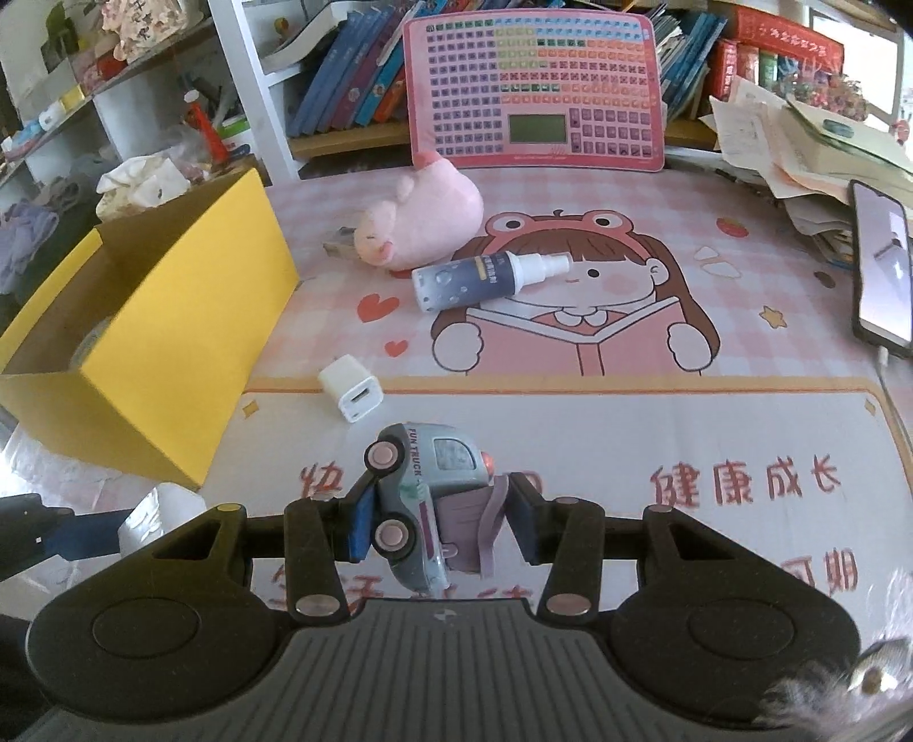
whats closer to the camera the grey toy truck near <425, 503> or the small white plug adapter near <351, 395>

the grey toy truck

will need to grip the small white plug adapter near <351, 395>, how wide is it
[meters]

0.027 m

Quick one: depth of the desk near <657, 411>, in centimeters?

23.2 cm

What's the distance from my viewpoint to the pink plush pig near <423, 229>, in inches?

12.4 in

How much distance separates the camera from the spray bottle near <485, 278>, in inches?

11.5 in

